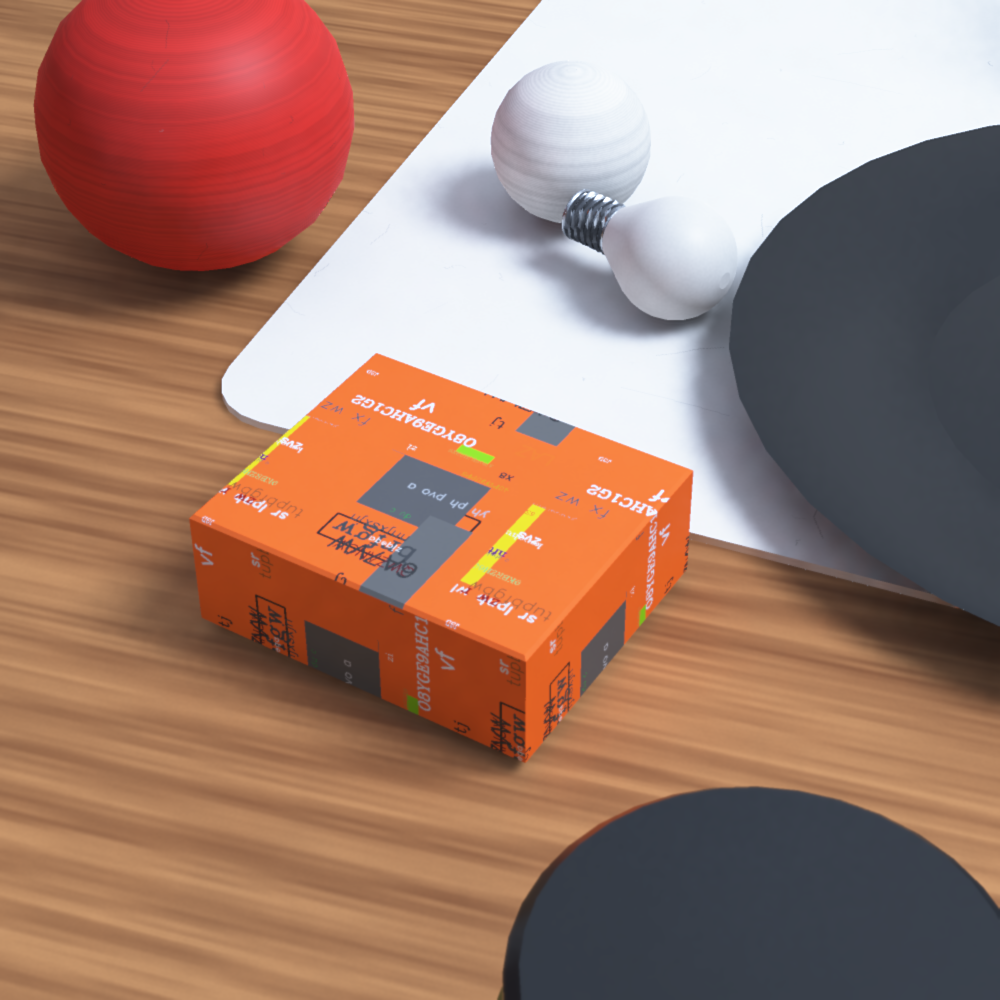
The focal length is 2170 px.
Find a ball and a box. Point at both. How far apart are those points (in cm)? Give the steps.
Ball: pixel (569, 137), depth ≈ 55.6 cm
Box: pixel (445, 551), depth ≈ 43.8 cm
Difference in the image plane ≈ 10.7 cm
Depth difference = 55.6 − 43.8 = 11.8 cm
Straight-line distance = √(difference in the image plane² + depth difference²) = √(10.7² + 11.8²) = 15.9 cm
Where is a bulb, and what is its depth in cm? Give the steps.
Pixel: (659, 250)
Edge pixels: (644, 311), (652, 200)
Apparent size = √((652 − 644)² + (311 − 200)²) = 111 px
Real size ≈ 2.8 cm
Distance from the camera = focal length × real size / apparent size = 2170 × 2.8 / 111 = 54.7 cm
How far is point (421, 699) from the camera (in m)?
0.439
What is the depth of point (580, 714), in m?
0.447
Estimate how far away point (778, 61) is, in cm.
65.6
